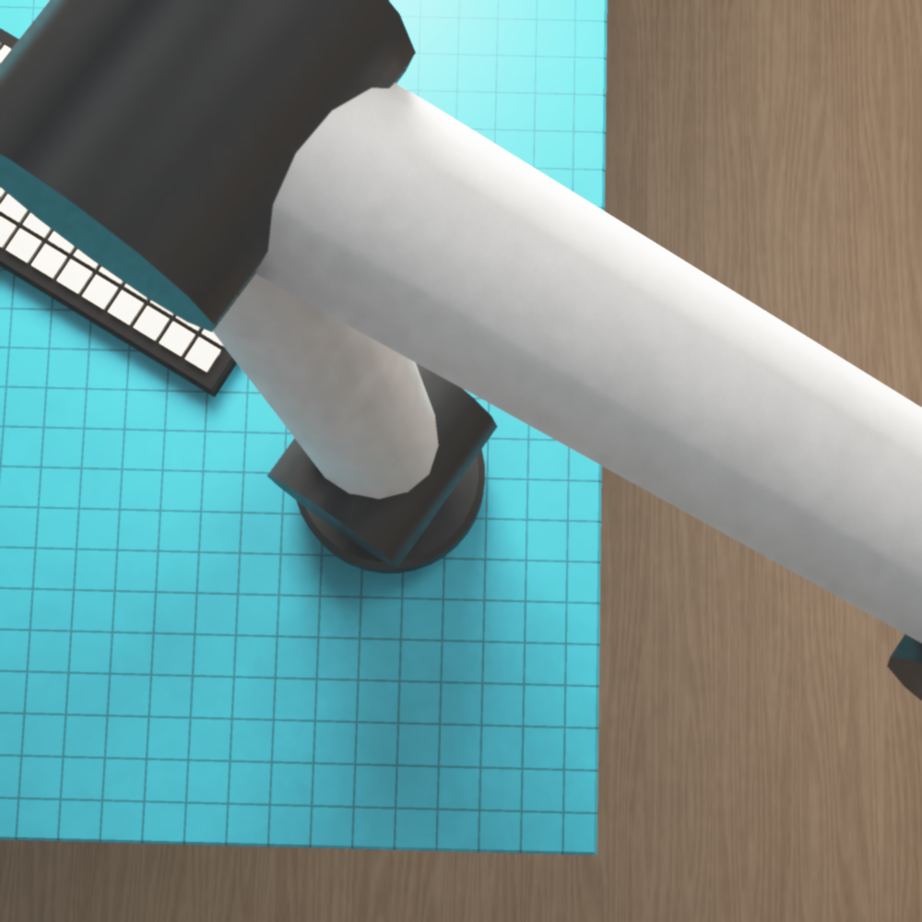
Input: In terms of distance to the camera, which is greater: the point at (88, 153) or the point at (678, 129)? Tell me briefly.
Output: Probably the point at (678, 129).
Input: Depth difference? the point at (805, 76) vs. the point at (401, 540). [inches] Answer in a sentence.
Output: It's 43.4 inches deeper.
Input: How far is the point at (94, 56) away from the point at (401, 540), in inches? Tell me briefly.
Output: Around 19.1 inches, point to point.
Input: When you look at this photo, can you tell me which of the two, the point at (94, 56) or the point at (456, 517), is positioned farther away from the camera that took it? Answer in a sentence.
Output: The more distant is the point at (456, 517).
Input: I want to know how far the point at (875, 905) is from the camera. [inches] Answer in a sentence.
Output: The point at (875, 905) sits about 71.5 inches away.
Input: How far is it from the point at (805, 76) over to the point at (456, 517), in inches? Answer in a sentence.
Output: That's roughly 47.2 inches.
